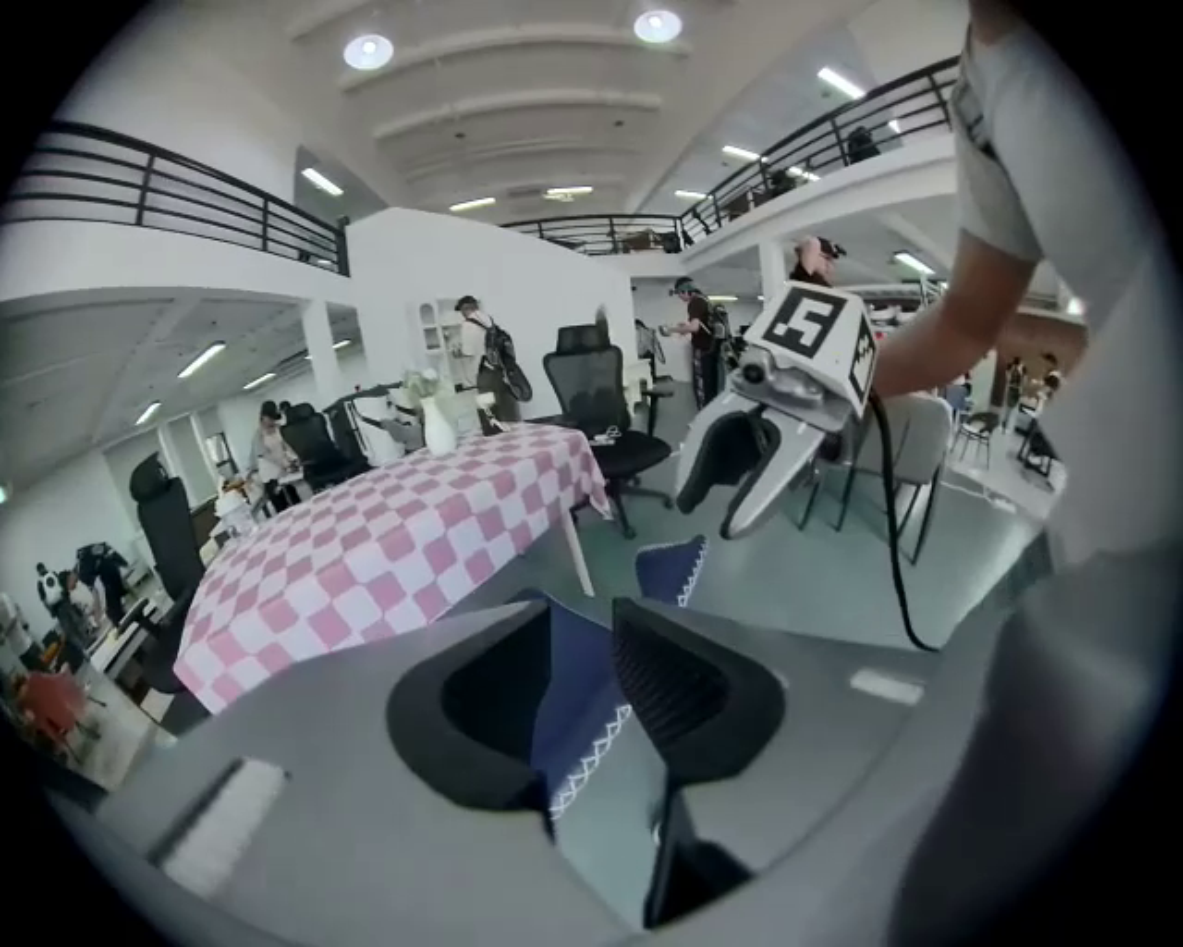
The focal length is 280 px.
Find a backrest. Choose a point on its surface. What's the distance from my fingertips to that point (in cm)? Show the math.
Where the fingertips would meet: at (599, 596), depth: about 11.0 cm
Backrest: at (585, 376), depth: about 165.2 cm
Forward = object depth - fingertip depth = 165.2 - 11.0 = 154.2 cm
Right of the fingertips: about 1.9 cm
Down from the fingertips: about -62.1 cm
Distance = sqrt(forward^2 + right^2 + down^2) = sqrt(154.2^2 + 1.9^2 + (-62.1)^2) = 166.2 cm
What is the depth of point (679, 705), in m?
0.06
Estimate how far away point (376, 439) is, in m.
2.46
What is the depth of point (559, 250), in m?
3.11
